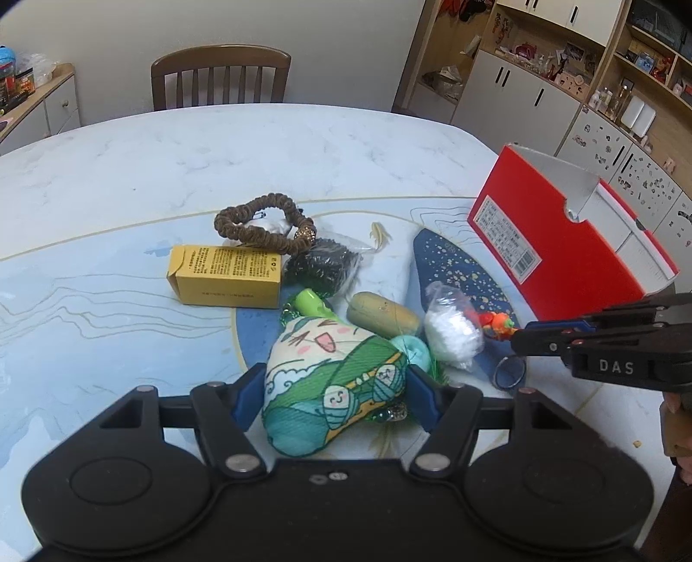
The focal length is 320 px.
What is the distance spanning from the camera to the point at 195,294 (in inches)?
7.94

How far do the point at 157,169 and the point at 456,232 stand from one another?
1.142ft

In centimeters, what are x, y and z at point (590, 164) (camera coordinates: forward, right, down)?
(139.4, 151.6, -78.7)

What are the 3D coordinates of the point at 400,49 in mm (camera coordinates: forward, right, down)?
(1032, 249, -1014)

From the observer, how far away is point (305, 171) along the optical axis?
1.146 ft

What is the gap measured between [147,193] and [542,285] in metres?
0.406

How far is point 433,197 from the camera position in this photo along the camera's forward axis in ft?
1.231

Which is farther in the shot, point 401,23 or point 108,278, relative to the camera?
point 401,23

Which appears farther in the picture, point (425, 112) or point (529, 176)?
point (425, 112)

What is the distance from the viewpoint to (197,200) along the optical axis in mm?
284

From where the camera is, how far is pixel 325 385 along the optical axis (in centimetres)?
13.0

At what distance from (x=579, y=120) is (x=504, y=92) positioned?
64.5cm

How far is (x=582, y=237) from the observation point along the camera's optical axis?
21.9 centimetres

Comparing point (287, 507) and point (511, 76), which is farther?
point (511, 76)

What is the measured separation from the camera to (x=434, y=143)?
1.653 feet

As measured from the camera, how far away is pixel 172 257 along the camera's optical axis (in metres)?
0.195

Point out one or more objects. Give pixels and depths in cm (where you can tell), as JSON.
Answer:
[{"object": "yellow carton", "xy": [227, 281], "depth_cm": 19.6}, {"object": "brown bead bracelet", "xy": [259, 225]}, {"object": "green tube", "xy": [309, 302], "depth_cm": 21.4}, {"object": "green cartoon plush pouch", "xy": [333, 368], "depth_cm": 13.4}, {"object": "marble table", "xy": [216, 164], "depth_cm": 32.8}, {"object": "white bead bag", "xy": [452, 333], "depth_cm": 20.7}]

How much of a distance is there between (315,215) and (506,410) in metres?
0.252
